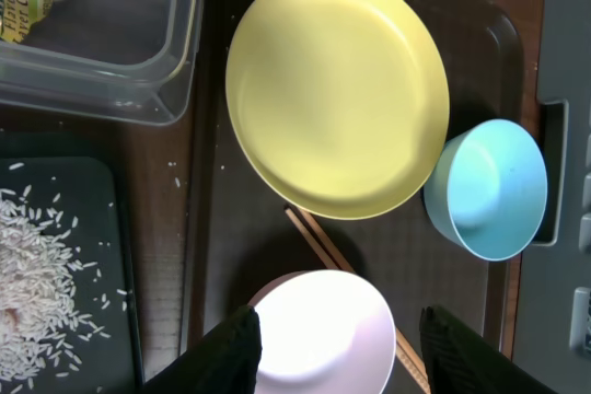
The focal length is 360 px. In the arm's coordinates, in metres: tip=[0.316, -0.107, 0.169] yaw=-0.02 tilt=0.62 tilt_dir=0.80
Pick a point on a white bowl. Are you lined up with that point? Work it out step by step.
White bowl: pixel (325, 319)
Spot straight below the gripper: (227, 240)
Gap right in the image: about 0.076 m
Gap up in the image: about -0.065 m
Image right, in the arm's axes = (cos(yaw), sin(yaw)) = (cos(-0.02), sin(-0.02)) = (1.000, -0.020)
Image up, in the arm's axes = (-sin(yaw), cos(yaw)) = (0.020, 1.000)
Move = gap right * image right + gap up * image up = 0.076 * (1.000, -0.020) + (-0.065) * (0.020, 1.000) = (0.075, -0.067) m
New position = tip + move = (0.316, -0.107) + (0.075, -0.067) = (0.391, -0.174) m
Distance to move = sqrt(0.075^2 + (-0.067)^2) = 0.101 m
Lined up (within 0.02 m)? 0.101 >= 0.02, so no
